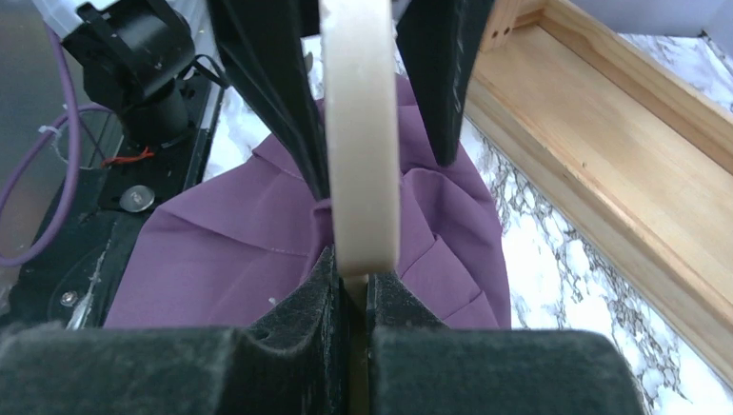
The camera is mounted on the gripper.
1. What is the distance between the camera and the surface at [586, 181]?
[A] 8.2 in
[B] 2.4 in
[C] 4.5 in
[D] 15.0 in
D
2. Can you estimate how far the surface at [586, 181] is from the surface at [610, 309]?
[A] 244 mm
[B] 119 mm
B
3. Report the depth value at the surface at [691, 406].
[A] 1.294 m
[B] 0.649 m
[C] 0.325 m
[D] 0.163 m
C
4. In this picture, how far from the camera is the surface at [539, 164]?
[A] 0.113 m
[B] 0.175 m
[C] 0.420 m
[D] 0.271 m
C
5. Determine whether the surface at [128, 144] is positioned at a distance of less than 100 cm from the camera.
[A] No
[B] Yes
B
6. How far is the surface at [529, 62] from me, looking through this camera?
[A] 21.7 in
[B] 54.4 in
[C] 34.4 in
A
